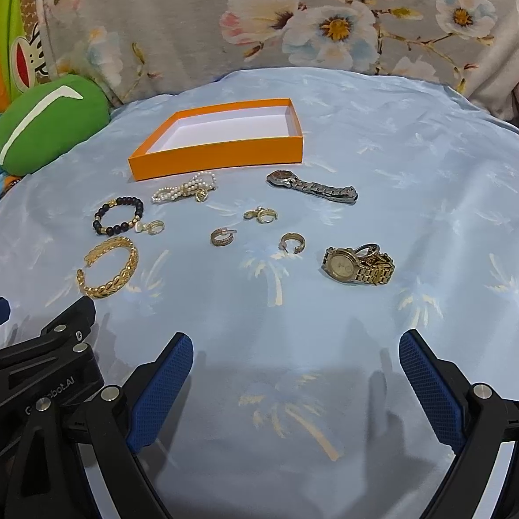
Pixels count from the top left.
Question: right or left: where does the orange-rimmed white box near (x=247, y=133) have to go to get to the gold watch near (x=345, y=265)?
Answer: right

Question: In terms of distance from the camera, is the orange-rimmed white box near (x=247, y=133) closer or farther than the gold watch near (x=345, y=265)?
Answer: farther

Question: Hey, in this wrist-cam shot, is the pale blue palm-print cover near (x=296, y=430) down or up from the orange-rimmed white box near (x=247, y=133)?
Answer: down

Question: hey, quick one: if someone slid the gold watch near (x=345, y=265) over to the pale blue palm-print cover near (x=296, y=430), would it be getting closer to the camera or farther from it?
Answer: closer

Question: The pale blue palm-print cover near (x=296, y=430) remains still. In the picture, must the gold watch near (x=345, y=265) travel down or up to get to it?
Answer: down

